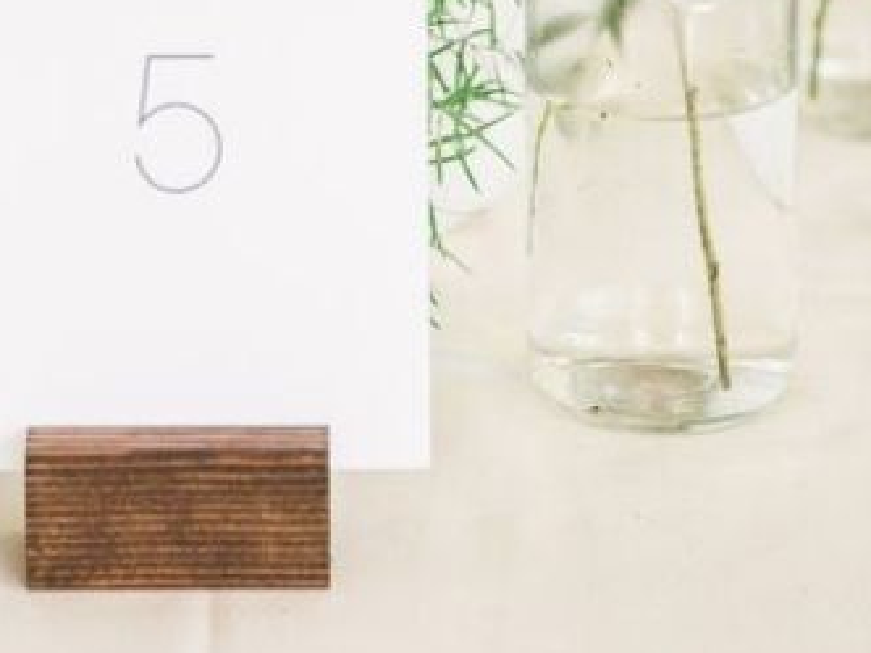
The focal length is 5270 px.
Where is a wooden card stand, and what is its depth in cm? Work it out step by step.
Position in the image: (177, 507)
Edges: (27, 510), (326, 507)
Apparent size = √((326 - 27)² + (510 - 507)²) = 299 px
True size ≈ 7.6 cm
Distance = focal length × true size / apparent size = 5270 × 7.6 / 299 = 134.0 cm
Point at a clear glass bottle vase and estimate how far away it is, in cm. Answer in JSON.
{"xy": [662, 135], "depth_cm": 141.6}
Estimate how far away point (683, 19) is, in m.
1.410
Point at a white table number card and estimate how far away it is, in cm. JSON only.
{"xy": [179, 106], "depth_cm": 134.5}
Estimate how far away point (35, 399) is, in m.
1.345
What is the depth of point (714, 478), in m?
1.392
